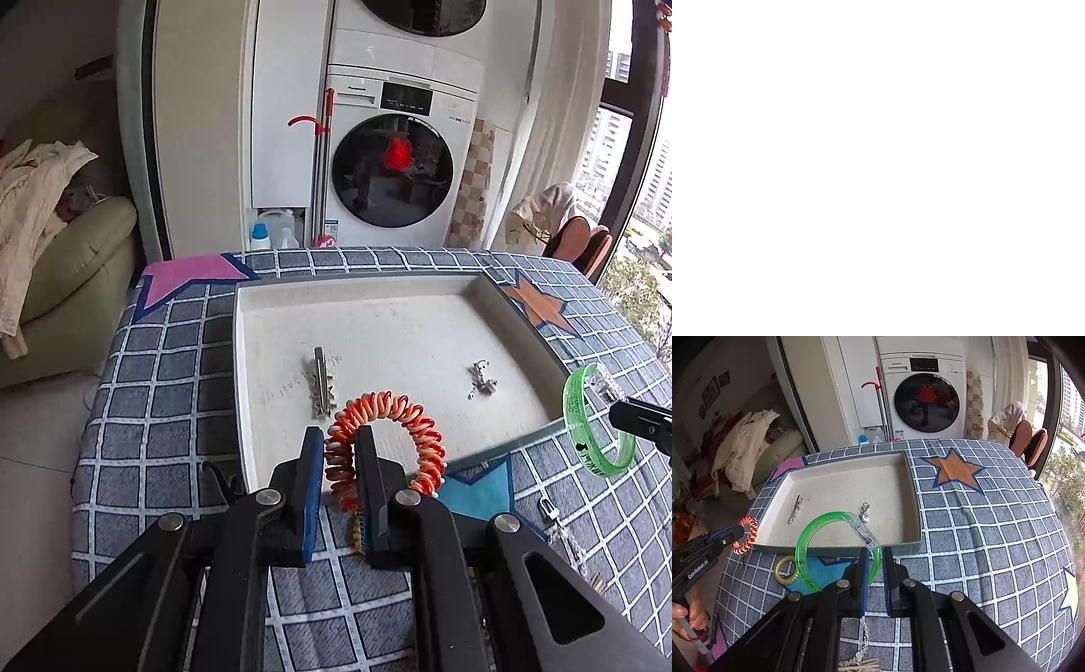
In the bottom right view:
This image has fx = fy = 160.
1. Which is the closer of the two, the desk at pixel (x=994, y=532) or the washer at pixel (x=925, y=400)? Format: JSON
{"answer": "desk"}
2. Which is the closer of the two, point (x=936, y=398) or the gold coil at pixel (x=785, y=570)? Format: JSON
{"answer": "gold coil at pixel (x=785, y=570)"}
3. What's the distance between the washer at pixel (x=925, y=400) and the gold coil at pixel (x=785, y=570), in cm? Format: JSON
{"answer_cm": 124.2}
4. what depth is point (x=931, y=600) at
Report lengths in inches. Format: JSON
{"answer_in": 2.3}
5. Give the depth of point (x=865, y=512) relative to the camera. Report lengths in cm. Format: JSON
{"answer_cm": 26.0}
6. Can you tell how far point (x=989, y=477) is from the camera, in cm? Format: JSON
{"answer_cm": 26.8}
